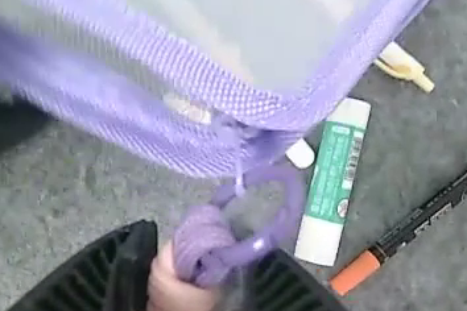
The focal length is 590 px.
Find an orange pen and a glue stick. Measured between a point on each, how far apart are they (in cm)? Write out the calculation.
Orange pen: pixel (442, 206), depth ≈ 30.4 cm
Glue stick: pixel (333, 179), depth ≈ 29.6 cm
Gap across the image ≈ 5.9 cm
Depth gap = 30.4 − 29.6 = 0.8 cm
Distance = √(gap across the image² + depth gap²) = √(5.9² + 0.8²) = 6.0 cm
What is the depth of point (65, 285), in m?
0.106
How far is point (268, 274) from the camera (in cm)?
11.5
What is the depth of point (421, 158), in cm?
30.7
